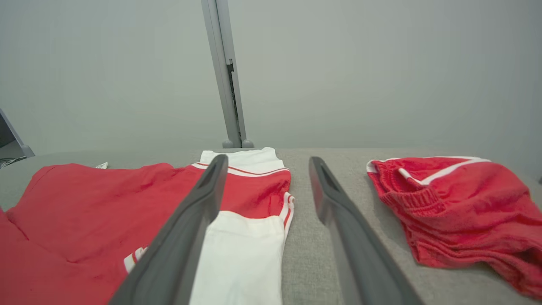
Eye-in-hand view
How far away from the viewer does the spot at pixel (57, 225) sit? Approximately 24.3 centimeters.
I want to know how far the spot at pixel (461, 120) is from the camera. Approximately 59.6 centimeters.
Which is the more distant of the spot at pixel (504, 82) and the spot at pixel (49, 239)? The spot at pixel (504, 82).
Work out which of the spot at pixel (459, 43) and the spot at pixel (150, 85) is closer to the camera. The spot at pixel (459, 43).
So how far away from us is the spot at pixel (459, 48) in this picture? Approximately 51.1 centimeters.
The spot at pixel (504, 82) from the spot at pixel (461, 120), distance? Approximately 13.5 centimeters.
